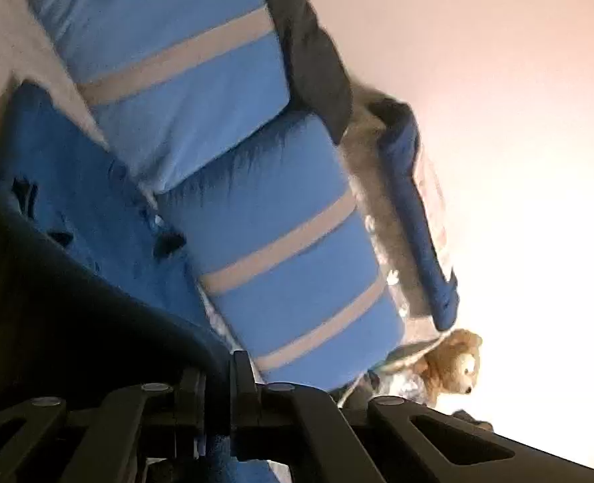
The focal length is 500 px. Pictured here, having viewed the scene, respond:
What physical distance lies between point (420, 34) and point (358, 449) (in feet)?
3.704

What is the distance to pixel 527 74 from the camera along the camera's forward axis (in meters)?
1.115

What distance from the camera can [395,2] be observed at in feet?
3.286

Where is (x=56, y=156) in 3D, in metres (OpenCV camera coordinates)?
(-0.252, -0.093, 0.473)

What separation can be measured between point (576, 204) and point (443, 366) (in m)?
0.635

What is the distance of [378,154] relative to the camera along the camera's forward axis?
0.945 metres

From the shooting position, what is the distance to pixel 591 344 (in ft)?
5.414

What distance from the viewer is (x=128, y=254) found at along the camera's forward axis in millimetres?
584

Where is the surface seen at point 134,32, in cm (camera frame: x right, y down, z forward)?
(-21.4, -28.9, 60.6)

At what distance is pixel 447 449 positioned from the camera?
83mm

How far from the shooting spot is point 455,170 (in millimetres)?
1235

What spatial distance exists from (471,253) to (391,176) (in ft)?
1.851

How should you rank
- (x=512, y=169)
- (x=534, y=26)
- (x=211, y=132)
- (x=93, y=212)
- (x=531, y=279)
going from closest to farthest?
1. (x=93, y=212)
2. (x=211, y=132)
3. (x=534, y=26)
4. (x=512, y=169)
5. (x=531, y=279)

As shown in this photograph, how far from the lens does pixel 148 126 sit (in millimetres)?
681

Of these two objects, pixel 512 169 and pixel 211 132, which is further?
pixel 512 169

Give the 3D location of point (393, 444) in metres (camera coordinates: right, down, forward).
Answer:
(0.018, 0.036, 0.082)

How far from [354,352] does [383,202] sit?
31.6 cm

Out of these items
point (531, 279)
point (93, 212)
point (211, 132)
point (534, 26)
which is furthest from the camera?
point (531, 279)

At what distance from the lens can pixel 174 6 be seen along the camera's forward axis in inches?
24.16

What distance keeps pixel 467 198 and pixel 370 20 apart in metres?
0.539

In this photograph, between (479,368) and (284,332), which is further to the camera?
(479,368)

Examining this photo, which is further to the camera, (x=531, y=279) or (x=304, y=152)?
(x=531, y=279)
